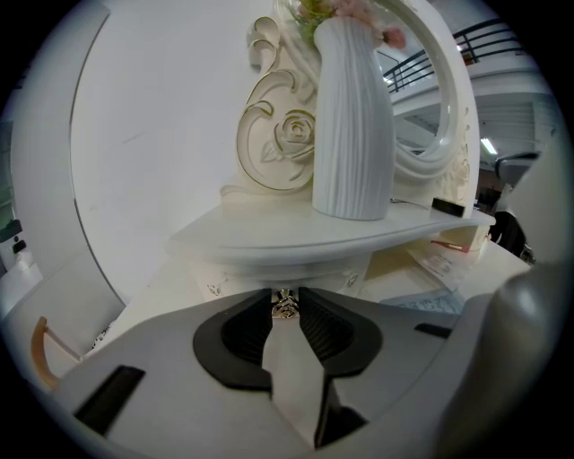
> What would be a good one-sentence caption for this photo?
A gripper reaches toward an ornate knob on a white vanity topped with a flower vase and a carved mirror.
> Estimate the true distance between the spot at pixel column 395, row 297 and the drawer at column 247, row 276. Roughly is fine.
171mm
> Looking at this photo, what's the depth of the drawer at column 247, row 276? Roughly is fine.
99mm
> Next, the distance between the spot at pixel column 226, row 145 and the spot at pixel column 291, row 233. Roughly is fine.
162mm
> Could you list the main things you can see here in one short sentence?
There is a white ribbed vase with pink flowers, an ornate mirror frame, a white shelf, some papers, a small black object and a gripper.
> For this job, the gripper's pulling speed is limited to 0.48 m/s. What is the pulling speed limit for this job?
0.48 m/s
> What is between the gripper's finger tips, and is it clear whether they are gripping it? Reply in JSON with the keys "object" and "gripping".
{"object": "small ornate metallic knob", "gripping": "unclear"}
